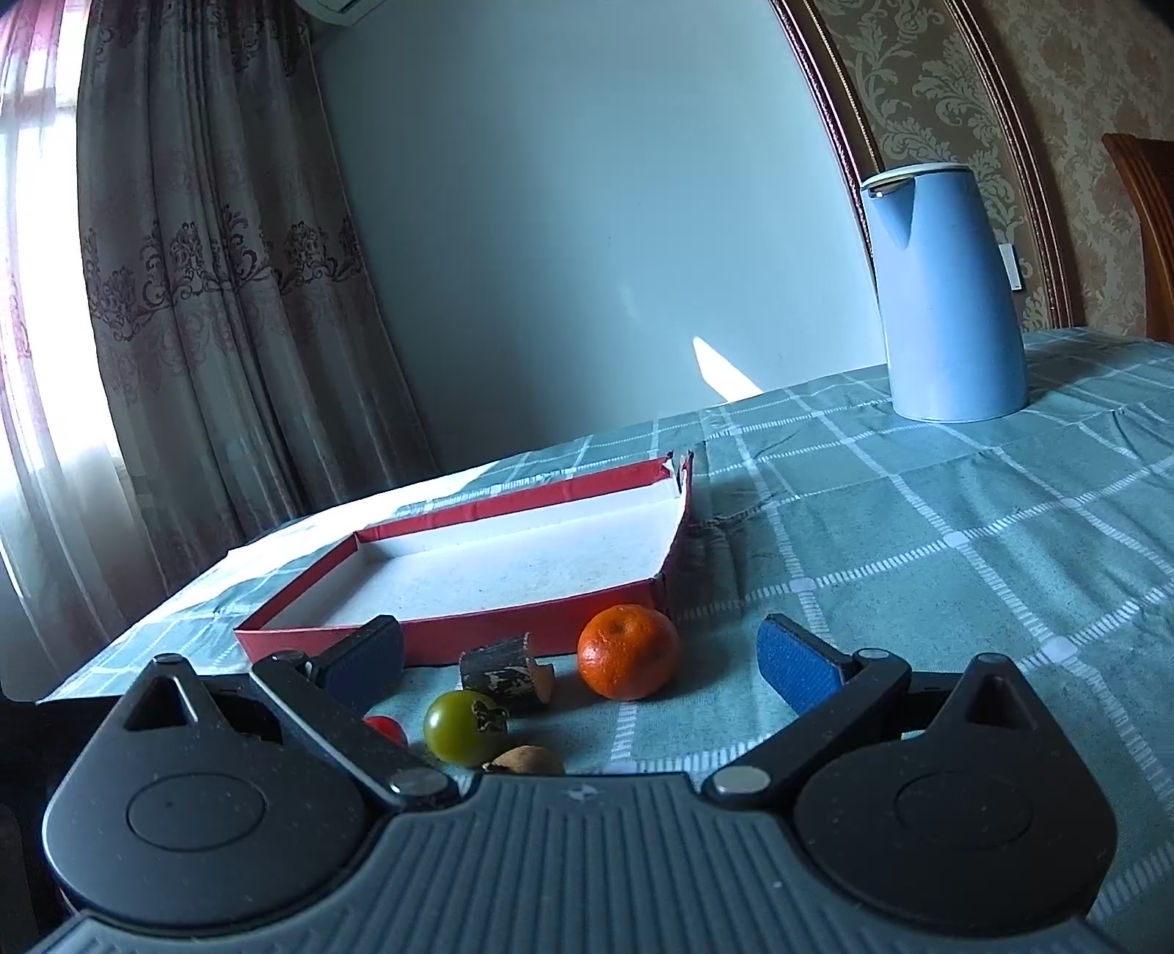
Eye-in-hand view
### Check which of the orange at (629, 650) and the blue kettle at (943, 289) is farther from the camera.
A: the blue kettle B: the orange
A

### With the gripper opened to 9.8 centimetres, will the orange at (629, 650) fit between the fingers?
A: Yes B: No
A

### Distance, the blue kettle at (943, 289) to the green tomato at (462, 720)?
A: 31 centimetres B: 21 centimetres C: 47 centimetres D: 69 centimetres
C

